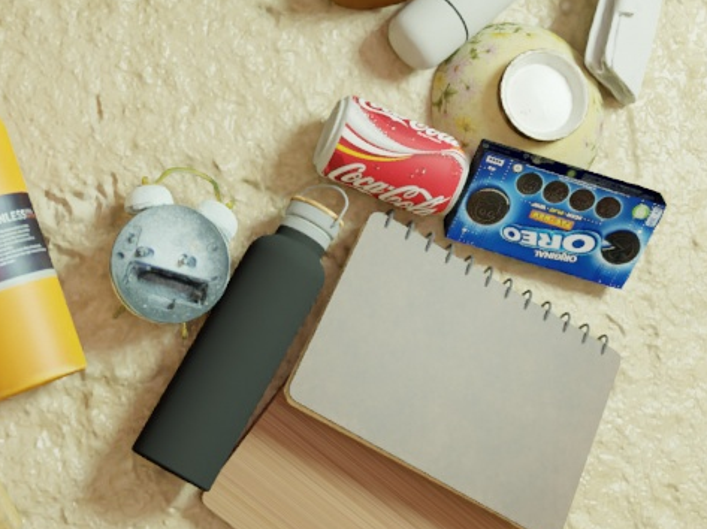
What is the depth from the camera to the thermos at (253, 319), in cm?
96.7
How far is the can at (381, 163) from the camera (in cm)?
101.5
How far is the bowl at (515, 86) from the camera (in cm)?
105.3
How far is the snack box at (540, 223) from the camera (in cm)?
103.6
